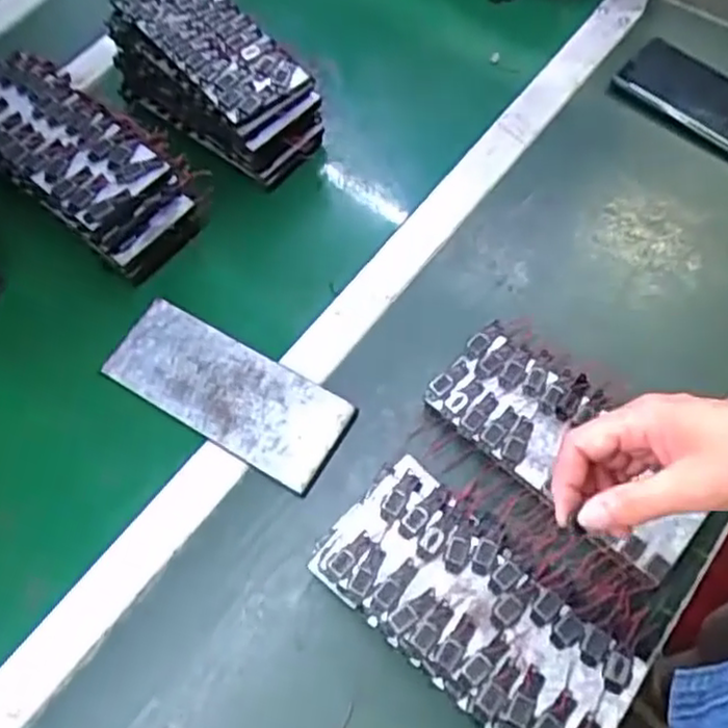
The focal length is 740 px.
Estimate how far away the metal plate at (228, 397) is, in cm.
59.9
